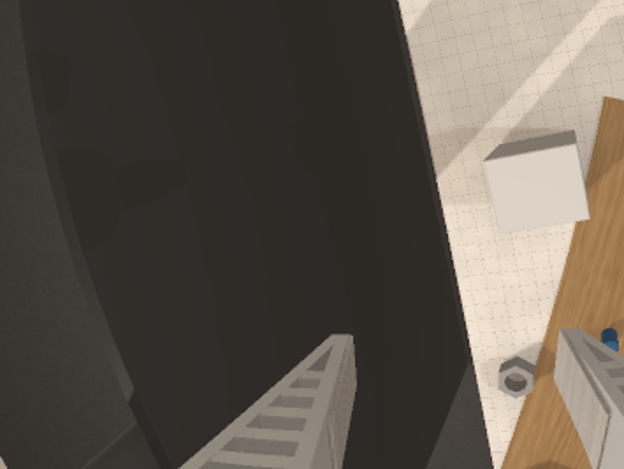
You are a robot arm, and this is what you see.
Q: Is the cap near column 610, row 338 more remote from the camera than point column 169, row 194? Reply YES or NO.
A: NO
Q: What distance separates point column 596, row 239 from the nut near column 517, row 385? Use a full sentence.
A: The direct distance between point column 596, row 239 and the nut near column 517, row 385 works out to 15.8 centimetres.
Q: which is nearer, the box near column 536, row 183 or the nut near column 517, row 385
Use a full sentence.
A: Between the box near column 536, row 183 and the nut near column 517, row 385, the lens is nearest to the box.
Q: Is point column 413, row 396 or point column 596, row 239 the nearer one? Use a full sentence.
A: Of point column 413, row 396 and point column 596, row 239, nearest the camera position is point column 596, row 239.
Q: How far is point column 533, row 424 from me, looking through this camera? Use a full sentence.
A: The picture puts point column 533, row 424 at a depth of 44.6 centimetres.
Q: i need the depth for point column 438, row 25
Use a full sentence.
A: The distance between the lens and point column 438, row 25 is 38.1 centimetres.
